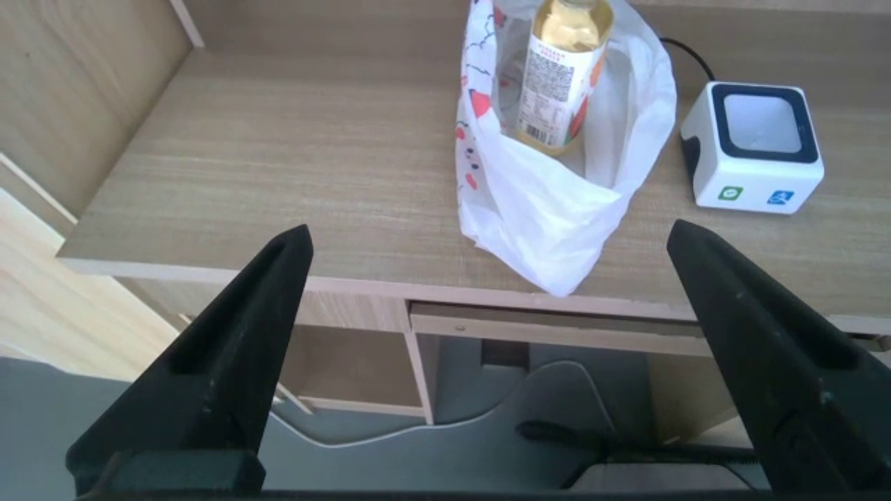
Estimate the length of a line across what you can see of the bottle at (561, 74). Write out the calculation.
Real size ≈ 6.3 cm
Endpoints: (525, 67), (596, 81)
Size in pixels = √((596 - 525)² + (81 - 67)²) = 72 px
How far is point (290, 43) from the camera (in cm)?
57.4
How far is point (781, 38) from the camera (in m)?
0.578
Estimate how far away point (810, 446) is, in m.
0.077
